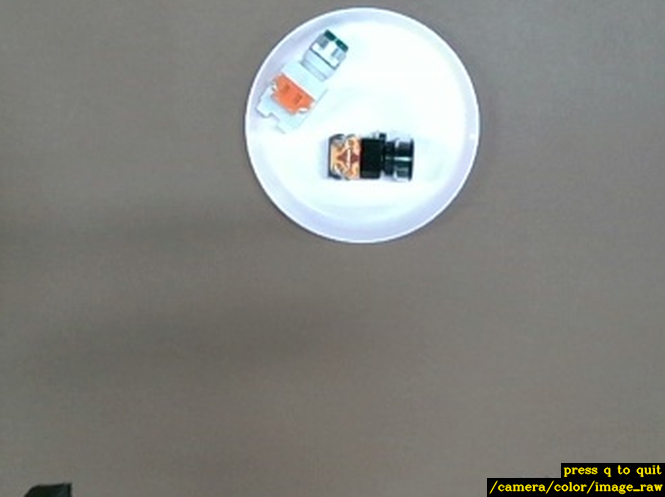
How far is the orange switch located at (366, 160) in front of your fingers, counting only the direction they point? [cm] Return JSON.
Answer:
{"value_cm": 43.6}
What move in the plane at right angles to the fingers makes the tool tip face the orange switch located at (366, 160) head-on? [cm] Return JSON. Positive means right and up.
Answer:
{"right_cm": 3.2, "up_cm": 5.9}
